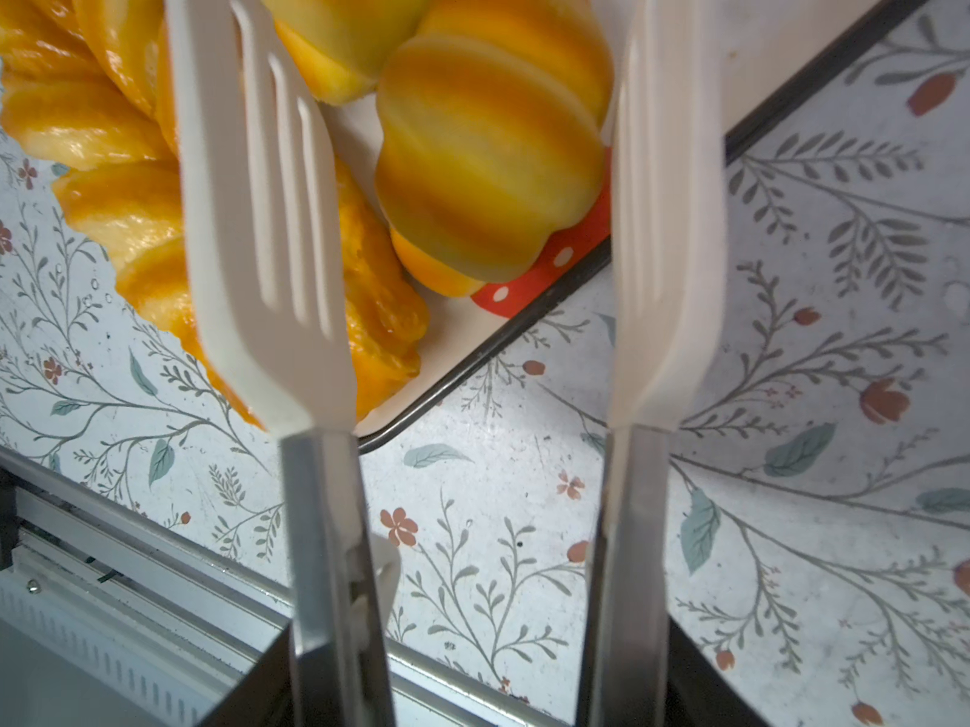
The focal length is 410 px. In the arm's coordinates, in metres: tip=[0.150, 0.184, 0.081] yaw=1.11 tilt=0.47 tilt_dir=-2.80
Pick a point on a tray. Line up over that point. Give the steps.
Tray: at (797, 41)
Going straight down, the gripper lands at: (540, 466)
Offset right in the picture ~ 0.071 m
Offset up in the picture ~ 0.128 m
Picture right, in the arm's axes = (cos(yaw), sin(yaw)) = (cos(1.11), sin(1.11)) = (0.445, 0.896)
Picture up, in the arm's axes = (-sin(yaw), cos(yaw)) = (-0.896, 0.445)
Move = offset right * picture right + offset up * picture up = 0.071 * (0.445, 0.896) + 0.128 * (-0.896, 0.445) = (-0.083, 0.121) m
Goal = tip + move = (0.150, 0.184) + (-0.083, 0.121) = (0.067, 0.305) m
Length of the move = sqrt((-0.083)**2 + 0.121**2) = 0.147 m
Lined up before the move (within 0.02 m)? 0.147 >= 0.02, so no
